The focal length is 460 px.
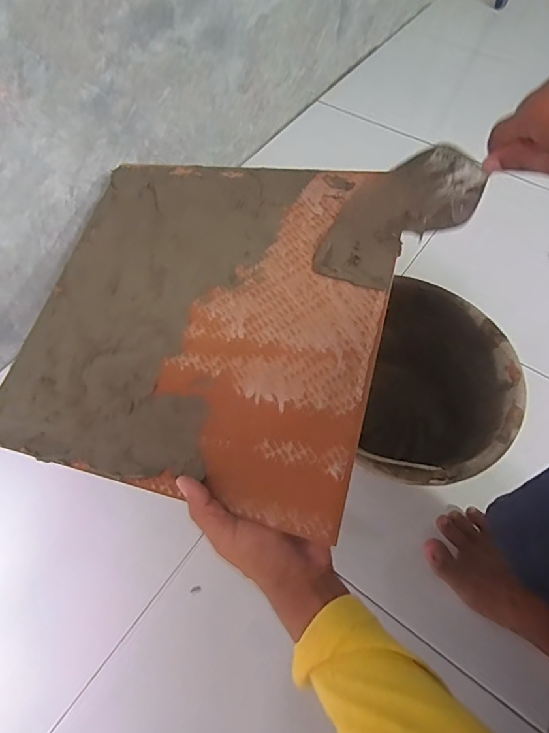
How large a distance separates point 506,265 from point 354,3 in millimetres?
659

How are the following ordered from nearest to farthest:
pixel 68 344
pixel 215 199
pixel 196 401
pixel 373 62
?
pixel 196 401, pixel 68 344, pixel 215 199, pixel 373 62

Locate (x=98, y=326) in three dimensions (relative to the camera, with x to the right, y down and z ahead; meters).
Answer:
(-0.195, -0.045, 0.501)

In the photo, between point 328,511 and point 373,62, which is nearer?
point 328,511

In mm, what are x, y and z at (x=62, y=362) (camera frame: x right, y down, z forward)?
(-229, -5, 489)

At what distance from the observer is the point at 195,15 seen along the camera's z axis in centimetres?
63.7

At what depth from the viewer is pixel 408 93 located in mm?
1324

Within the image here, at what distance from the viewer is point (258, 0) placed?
0.726 meters

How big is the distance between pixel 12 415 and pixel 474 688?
564 millimetres

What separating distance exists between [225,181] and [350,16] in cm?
70.3

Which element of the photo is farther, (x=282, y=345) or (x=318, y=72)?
(x=318, y=72)

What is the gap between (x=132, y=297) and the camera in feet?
1.668

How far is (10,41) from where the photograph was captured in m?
0.462

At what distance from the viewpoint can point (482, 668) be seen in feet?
1.683

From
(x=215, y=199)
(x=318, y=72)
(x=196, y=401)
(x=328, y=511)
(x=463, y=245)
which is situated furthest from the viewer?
(x=318, y=72)

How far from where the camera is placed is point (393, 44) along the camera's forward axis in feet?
3.991

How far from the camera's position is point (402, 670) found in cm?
32.4

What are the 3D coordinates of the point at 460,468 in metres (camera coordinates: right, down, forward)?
(0.182, 0.100, 0.457)

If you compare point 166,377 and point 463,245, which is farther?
point 463,245

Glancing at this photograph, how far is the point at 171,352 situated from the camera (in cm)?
47.2

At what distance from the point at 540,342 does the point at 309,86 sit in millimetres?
702

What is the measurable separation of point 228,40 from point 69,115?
0.315 metres

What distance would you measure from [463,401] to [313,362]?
239 mm
